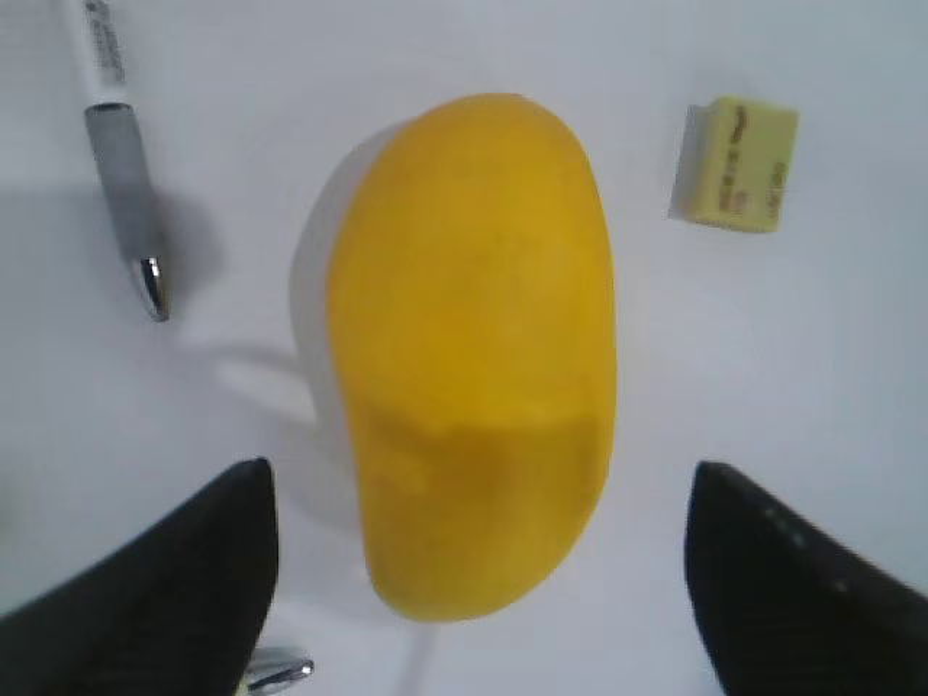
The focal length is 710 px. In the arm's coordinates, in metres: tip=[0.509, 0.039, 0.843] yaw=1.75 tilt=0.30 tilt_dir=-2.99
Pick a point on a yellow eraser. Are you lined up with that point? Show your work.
Yellow eraser: pixel (738, 163)
Where the gripper would land: (477, 488)
Error right in the picture: about 0.067 m
Error up in the picture: about 0.071 m
Picture right, in the arm's axes = (cos(yaw), sin(yaw)) = (cos(1.75), sin(1.75)) = (-0.178, 0.984)
Picture up, in the arm's axes = (-sin(yaw), cos(yaw)) = (-0.984, -0.178)
Move = error right * picture right + error up * picture up = 0.067 * (-0.178, 0.984) + 0.071 * (-0.984, -0.178) = (-0.082, 0.053) m
Target = tip + move = (0.509, 0.039) + (-0.082, 0.053) = (0.427, 0.092) m
Length of the move = sqrt((-0.082)^2 + 0.053^2) = 0.098 m
Lined up (within 0.02 m)? 0.098 >= 0.02, so no
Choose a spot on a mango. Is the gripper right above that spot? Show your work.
Mango: pixel (471, 347)
Where the gripper would land: (477, 488)
Error right in the picture: about -0.001 m
Error up in the picture: about 0.029 m
Picture right, in the arm's axes = (cos(yaw), sin(yaw)) = (cos(1.75), sin(1.75)) = (-0.178, 0.984)
Picture up, in the arm's axes = (-sin(yaw), cos(yaw)) = (-0.984, -0.178)
Move = error right * picture right + error up * picture up = -0.001 * (-0.178, 0.984) + 0.029 * (-0.984, -0.178) = (-0.028, -0.006) m
Target = tip + move = (0.509, 0.039) + (-0.028, -0.006) = (0.481, 0.033) m
Length of the move = sqrt((-0.028)^2 + (-0.006)^2) = 0.029 m
Lined up (within 0.02 m)? 0.029 >= 0.02, so no
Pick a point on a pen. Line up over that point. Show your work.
Pen: pixel (119, 158)
Where the gripper would land: (477, 488)
Error right in the picture: about -0.088 m
Error up in the picture: about 0.071 m
Picture right, in the arm's axes = (cos(yaw), sin(yaw)) = (cos(1.75), sin(1.75)) = (-0.178, 0.984)
Picture up, in the arm's axes = (-sin(yaw), cos(yaw)) = (-0.984, -0.178)
Move = error right * picture right + error up * picture up = -0.088 * (-0.178, 0.984) + 0.071 * (-0.984, -0.178) = (-0.054, -0.099) m
Target = tip + move = (0.509, 0.039) + (-0.054, -0.099) = (0.455, -0.060) m
Length of the move = sqrt((-0.054)^2 + (-0.099)^2) = 0.113 m
Already lined up (within 0.02 m)? 0.113 >= 0.02, so no
